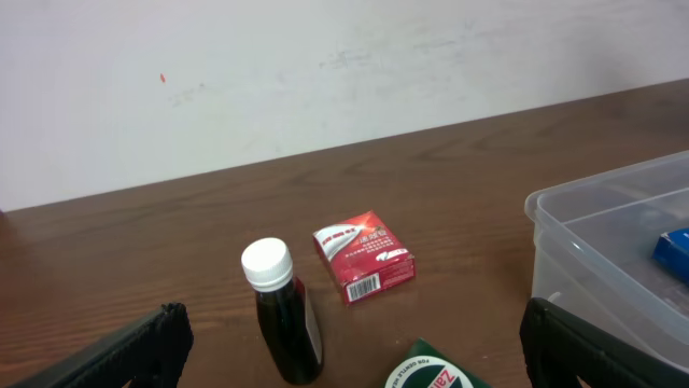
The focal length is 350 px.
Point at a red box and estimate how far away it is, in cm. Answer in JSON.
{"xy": [367, 258], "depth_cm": 31.6}
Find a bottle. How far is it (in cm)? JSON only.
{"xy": [283, 305], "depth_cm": 22.7}
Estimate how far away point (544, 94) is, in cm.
61.4
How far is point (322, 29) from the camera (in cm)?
52.2
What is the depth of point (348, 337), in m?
0.288
